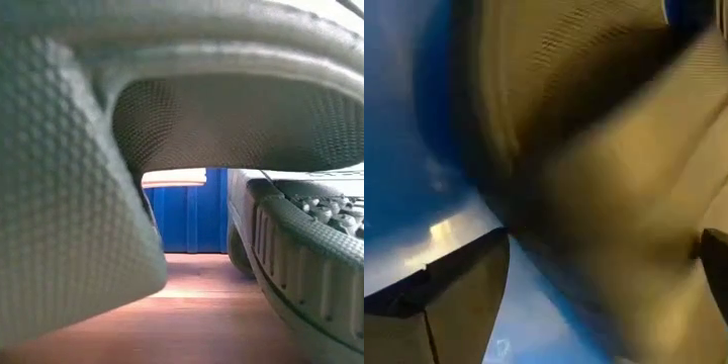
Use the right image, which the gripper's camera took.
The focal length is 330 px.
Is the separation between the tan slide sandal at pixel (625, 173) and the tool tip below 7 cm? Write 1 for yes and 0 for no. 1
